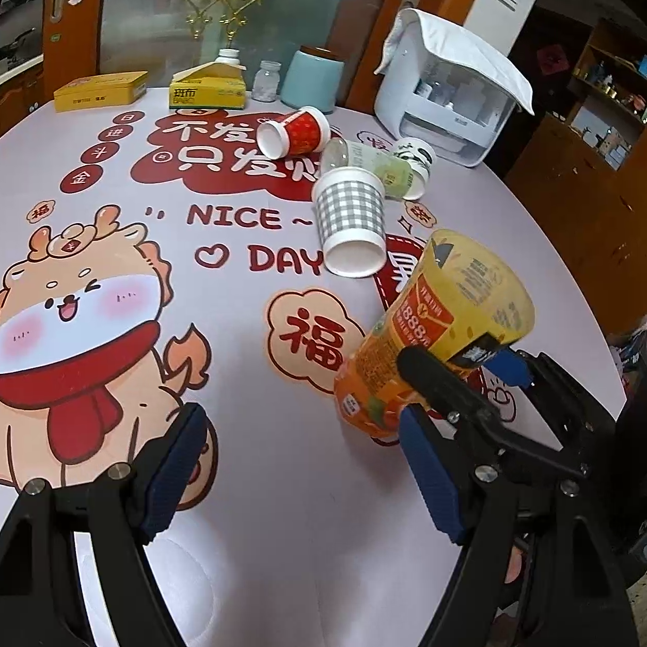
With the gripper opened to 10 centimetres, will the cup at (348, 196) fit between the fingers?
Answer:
yes
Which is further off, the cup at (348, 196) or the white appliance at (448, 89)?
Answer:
the white appliance
